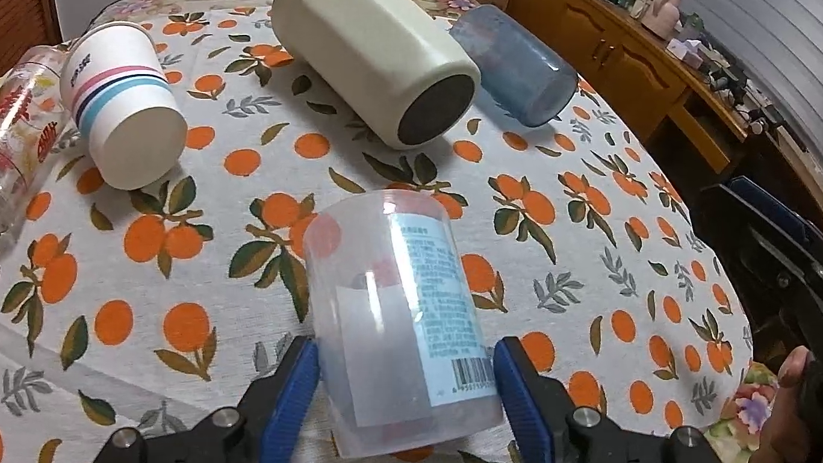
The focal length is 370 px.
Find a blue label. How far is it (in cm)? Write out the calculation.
Location: (444, 311)
Opposite edges: (420, 214), (464, 400)
Span in pixels = √((464 − 420)² + (400 − 214)²) = 191 px
True span ≈ 5.7 cm
Distance = focal length × true span / span in pixels = 370 × 5.7 / 191 = 11.0 cm
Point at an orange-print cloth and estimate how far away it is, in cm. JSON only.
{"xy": [183, 331], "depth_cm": 12.6}
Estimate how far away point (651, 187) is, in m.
0.288
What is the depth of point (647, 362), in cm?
17.8
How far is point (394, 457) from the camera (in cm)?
12.3
